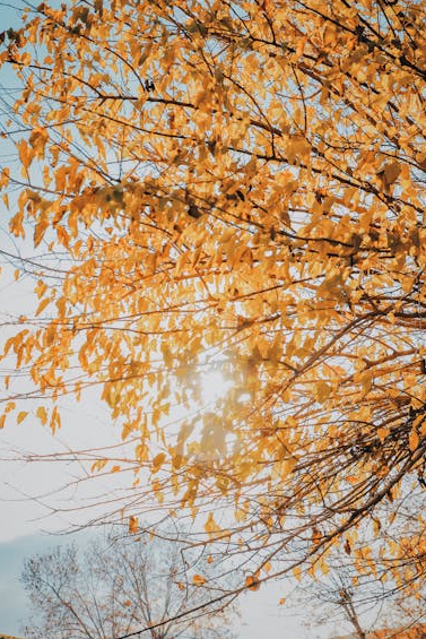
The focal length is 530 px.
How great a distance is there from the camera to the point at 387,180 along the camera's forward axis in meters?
2.42

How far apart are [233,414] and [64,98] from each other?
236 cm

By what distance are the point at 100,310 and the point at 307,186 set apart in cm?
169

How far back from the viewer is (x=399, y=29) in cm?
348

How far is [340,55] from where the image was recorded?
3.88 metres

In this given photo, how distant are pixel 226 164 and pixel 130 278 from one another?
130 centimetres

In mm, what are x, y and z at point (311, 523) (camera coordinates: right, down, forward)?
(636, 1315, 3502)

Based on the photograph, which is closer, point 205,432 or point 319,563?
point 205,432

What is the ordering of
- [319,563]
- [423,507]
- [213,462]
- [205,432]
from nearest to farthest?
[205,432], [213,462], [319,563], [423,507]

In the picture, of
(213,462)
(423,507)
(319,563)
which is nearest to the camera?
(213,462)

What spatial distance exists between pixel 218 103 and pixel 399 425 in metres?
2.75

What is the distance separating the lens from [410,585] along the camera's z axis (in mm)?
4265

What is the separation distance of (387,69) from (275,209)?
1.54m

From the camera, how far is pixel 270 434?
3319 millimetres

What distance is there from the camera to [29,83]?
370 centimetres

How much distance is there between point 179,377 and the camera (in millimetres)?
2792

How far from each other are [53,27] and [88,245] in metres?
1.56

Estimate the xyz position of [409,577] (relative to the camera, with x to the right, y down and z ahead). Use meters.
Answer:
(1.72, 2.25, 4.77)

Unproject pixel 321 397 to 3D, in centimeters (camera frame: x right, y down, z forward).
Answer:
(55, 39, 268)

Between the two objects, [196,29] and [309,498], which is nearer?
[196,29]

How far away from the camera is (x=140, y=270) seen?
3.89 metres

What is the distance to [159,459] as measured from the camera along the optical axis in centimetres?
284

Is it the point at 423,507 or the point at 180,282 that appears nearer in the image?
the point at 180,282
